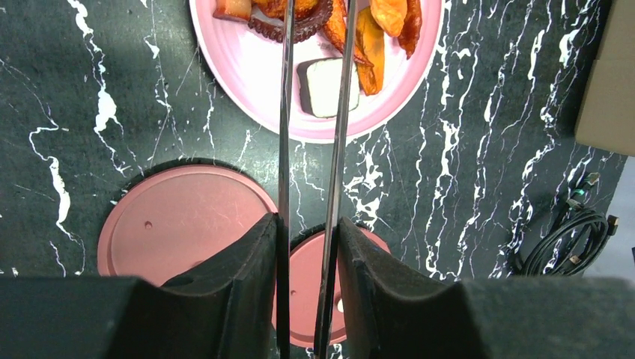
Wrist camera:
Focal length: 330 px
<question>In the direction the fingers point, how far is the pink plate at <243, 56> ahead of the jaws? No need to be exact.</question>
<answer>Close to 0.14 m.</answer>
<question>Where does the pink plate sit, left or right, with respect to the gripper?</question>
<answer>Left, that's it.</answer>
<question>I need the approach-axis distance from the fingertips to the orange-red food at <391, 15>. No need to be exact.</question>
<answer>0.17 m or so.</answer>
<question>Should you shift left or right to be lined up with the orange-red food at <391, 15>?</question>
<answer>Right, judging by the image.</answer>
